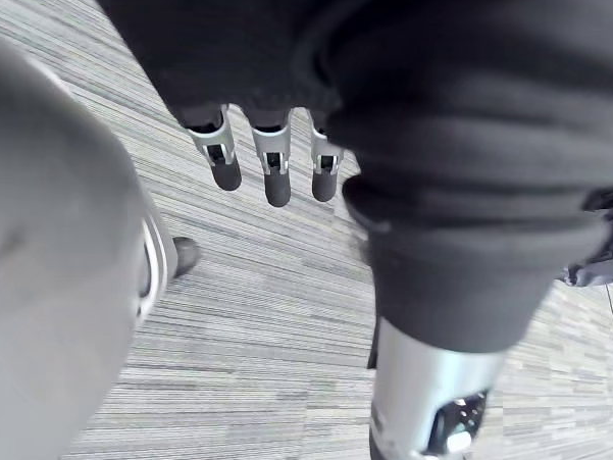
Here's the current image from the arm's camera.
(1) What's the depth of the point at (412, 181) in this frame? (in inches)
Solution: ~2.5 in
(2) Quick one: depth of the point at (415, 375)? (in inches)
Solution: ~3.1 in
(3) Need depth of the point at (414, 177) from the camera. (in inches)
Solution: ~2.5 in
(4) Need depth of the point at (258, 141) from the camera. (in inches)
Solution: ~6.0 in
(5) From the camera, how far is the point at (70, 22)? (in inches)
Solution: ~22.6 in
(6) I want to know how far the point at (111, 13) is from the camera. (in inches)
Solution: ~2.8 in
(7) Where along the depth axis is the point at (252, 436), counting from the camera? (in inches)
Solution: ~24.8 in
